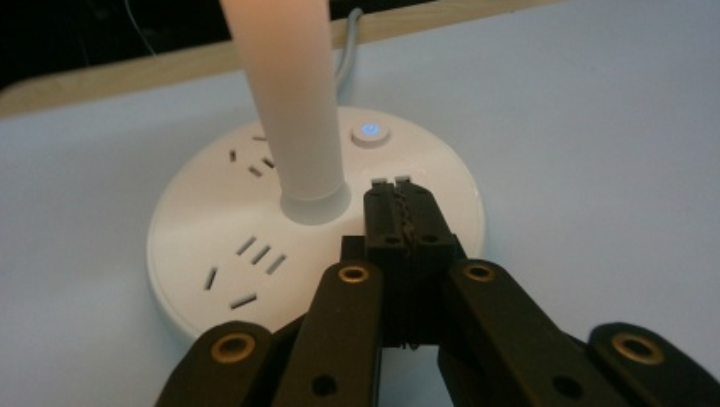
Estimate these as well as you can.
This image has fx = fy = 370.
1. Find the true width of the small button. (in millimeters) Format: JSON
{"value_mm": 15}
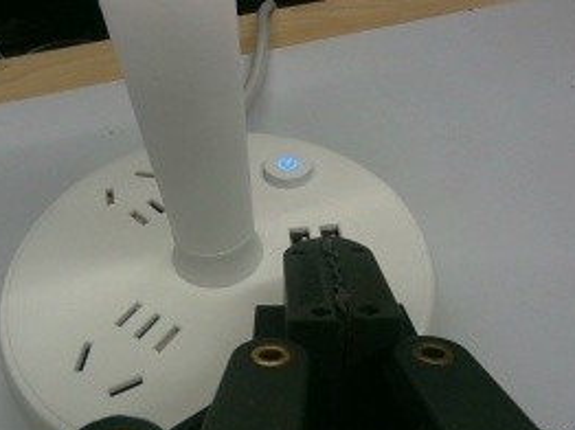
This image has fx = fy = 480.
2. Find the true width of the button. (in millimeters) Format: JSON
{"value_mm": 15}
